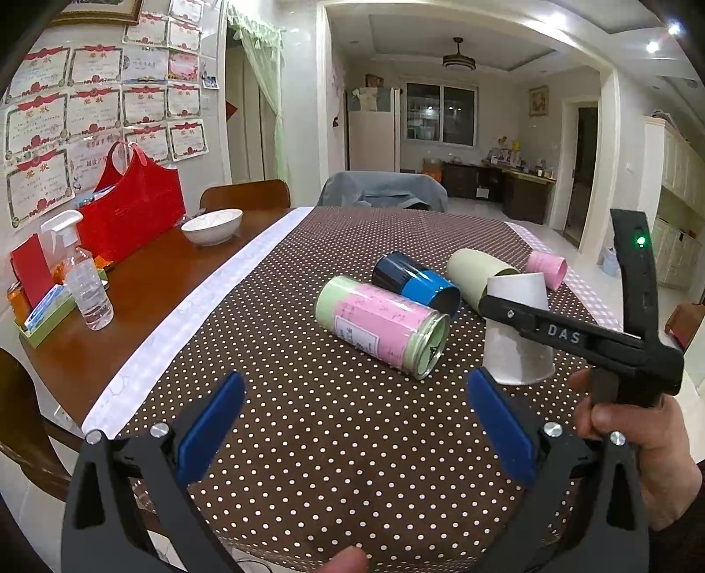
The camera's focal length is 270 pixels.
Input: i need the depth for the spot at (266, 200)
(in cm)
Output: 98.7 centimetres.
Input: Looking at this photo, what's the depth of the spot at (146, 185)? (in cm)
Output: 63.3 centimetres.
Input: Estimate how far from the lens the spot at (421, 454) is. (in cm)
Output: 18.9 centimetres.
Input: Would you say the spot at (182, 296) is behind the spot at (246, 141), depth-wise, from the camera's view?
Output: Nope.
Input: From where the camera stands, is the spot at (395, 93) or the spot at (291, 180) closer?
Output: The spot at (291, 180).
